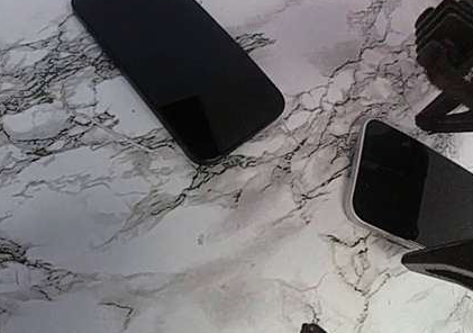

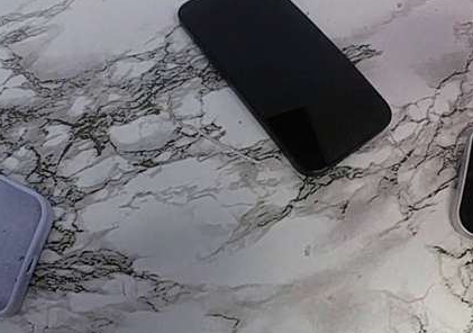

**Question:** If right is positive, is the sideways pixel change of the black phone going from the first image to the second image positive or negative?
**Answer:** positive

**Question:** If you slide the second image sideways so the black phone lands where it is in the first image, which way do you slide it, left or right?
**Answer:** left

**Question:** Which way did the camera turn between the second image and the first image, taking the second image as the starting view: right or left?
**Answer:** right

